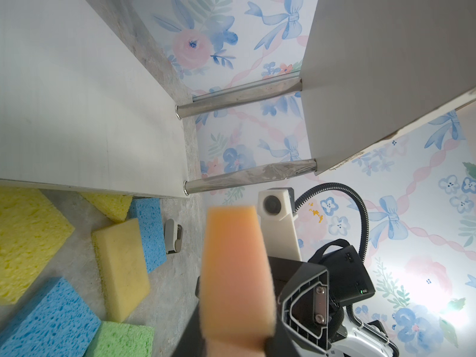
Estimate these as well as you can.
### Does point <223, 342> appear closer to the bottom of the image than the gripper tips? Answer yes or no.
Yes

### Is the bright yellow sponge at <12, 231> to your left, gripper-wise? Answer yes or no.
Yes

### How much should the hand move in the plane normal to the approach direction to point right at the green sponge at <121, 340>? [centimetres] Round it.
14 cm left / 19 cm down

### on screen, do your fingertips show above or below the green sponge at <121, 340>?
Above

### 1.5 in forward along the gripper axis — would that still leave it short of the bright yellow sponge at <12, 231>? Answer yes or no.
Yes

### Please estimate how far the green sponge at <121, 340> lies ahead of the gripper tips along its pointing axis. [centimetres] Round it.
8 cm

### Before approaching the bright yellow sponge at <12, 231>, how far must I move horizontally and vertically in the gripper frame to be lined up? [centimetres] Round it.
18 cm left / 2 cm down

